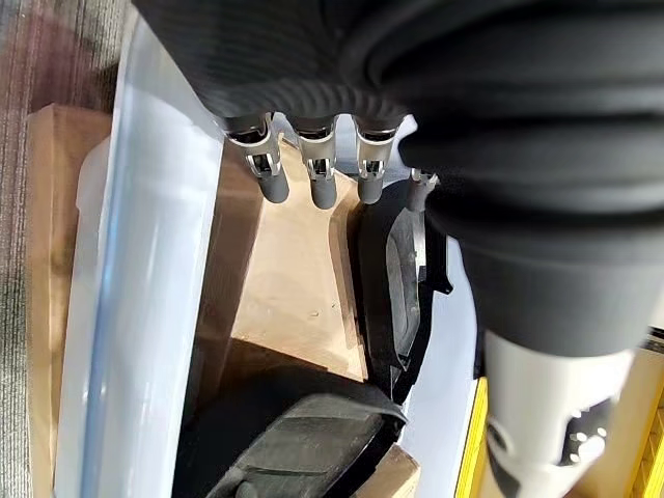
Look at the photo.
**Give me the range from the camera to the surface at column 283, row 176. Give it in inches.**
It's roughly 6.4 in from the lens.

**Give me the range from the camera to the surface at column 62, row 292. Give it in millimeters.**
Maybe 331 mm.

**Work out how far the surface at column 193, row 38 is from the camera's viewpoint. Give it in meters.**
Estimated at 0.064 m.

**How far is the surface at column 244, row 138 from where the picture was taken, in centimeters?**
Depth: 11.5 cm.

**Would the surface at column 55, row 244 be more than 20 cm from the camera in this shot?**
Yes

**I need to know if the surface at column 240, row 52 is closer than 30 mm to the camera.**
No

